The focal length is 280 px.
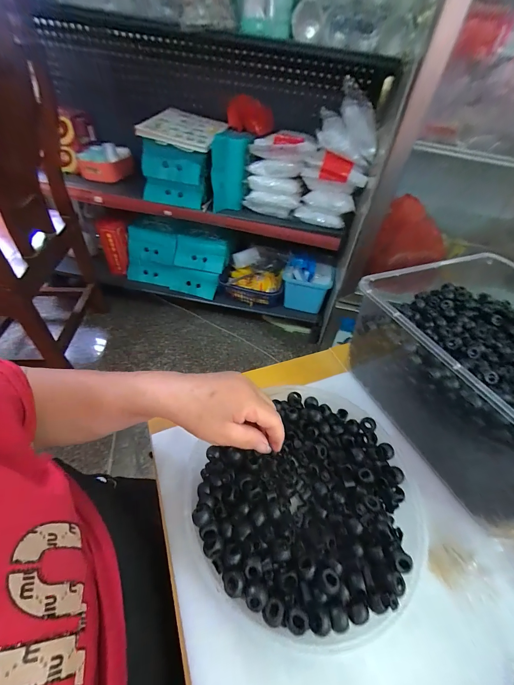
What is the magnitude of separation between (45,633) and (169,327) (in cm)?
122.2

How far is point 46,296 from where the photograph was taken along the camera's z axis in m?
1.337

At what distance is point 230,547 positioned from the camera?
248mm

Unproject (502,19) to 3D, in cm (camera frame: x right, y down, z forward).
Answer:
(71.3, -93.9, 81.8)

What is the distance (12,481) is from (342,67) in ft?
5.434

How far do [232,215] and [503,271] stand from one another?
106.5 centimetres

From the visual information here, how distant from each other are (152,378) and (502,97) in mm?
1297

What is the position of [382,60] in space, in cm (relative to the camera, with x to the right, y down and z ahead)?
(44.2, -99.8, 99.6)

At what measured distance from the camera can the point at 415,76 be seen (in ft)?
2.242

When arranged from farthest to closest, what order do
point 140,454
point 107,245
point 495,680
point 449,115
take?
point 107,245, point 449,115, point 140,454, point 495,680

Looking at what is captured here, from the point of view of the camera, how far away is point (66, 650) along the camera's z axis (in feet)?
0.495

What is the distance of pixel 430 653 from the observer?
234mm

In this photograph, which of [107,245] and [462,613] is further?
[107,245]

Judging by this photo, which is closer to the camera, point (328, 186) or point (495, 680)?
point (495, 680)

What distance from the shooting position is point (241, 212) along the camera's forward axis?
3.463 feet

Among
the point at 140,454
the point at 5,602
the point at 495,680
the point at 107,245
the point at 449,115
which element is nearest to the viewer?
the point at 5,602

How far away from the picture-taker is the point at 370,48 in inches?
39.91

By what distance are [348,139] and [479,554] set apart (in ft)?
3.439

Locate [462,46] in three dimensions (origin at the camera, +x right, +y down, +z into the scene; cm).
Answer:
(62.9, -90.6, 86.3)

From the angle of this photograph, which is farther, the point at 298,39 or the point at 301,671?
the point at 298,39

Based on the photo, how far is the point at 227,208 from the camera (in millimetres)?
1072

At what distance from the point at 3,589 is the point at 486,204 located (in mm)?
1792

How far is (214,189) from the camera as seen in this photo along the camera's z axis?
103.6 cm
